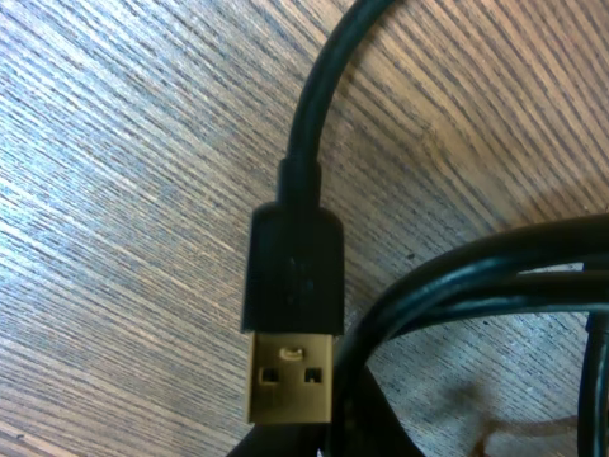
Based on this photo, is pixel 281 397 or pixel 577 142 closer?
pixel 281 397

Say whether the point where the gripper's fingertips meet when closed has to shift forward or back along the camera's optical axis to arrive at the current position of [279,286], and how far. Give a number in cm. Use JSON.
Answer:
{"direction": "back", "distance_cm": 2.7}

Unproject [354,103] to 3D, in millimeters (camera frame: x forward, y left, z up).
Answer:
(90, -11, 27)

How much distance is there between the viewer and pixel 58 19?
0.080 metres

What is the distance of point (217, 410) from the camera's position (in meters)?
0.117

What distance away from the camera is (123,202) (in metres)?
0.094

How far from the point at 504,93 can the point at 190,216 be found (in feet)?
0.253

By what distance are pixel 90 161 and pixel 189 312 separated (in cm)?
4.2

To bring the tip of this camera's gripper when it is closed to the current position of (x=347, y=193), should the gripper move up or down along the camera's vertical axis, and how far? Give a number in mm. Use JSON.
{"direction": "up", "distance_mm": 42}

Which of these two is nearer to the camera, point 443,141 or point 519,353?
point 443,141

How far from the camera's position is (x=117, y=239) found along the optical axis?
9.7cm

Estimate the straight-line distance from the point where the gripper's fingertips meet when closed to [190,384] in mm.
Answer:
42

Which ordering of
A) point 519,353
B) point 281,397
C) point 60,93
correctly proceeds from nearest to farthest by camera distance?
1. point 281,397
2. point 60,93
3. point 519,353

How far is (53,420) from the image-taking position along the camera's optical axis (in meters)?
0.114

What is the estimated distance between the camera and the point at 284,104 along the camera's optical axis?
89 mm

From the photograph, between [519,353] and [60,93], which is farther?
[519,353]

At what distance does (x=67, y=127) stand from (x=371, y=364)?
0.308 feet

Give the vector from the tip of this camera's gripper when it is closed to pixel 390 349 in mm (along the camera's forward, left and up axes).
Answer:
(19, -18, 0)

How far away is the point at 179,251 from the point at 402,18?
0.072 metres

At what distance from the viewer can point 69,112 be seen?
0.086 metres

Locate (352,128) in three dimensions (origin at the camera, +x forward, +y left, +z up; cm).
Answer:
(9.2, -1.1, 2.2)

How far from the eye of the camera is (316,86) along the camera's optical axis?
84 millimetres

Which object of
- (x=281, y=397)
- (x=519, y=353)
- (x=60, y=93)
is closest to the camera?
(x=281, y=397)

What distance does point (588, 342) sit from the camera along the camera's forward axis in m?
0.116

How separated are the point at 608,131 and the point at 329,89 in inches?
2.81

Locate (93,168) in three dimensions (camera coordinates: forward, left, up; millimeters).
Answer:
(91, 45, 13)

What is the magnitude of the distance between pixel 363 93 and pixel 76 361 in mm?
96
